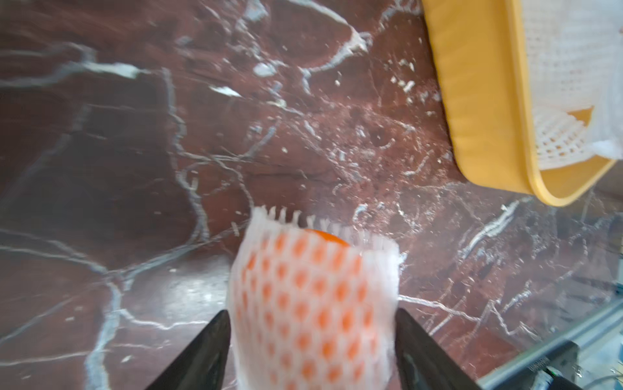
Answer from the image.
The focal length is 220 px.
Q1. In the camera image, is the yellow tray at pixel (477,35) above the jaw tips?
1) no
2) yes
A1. 2) yes

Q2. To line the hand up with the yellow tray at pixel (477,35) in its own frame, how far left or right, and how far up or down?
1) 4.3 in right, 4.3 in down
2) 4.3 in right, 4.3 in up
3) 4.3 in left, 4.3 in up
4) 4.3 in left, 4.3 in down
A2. 2) 4.3 in right, 4.3 in up

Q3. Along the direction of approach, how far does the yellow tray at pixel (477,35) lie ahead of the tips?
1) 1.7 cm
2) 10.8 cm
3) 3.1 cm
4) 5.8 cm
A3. 2) 10.8 cm

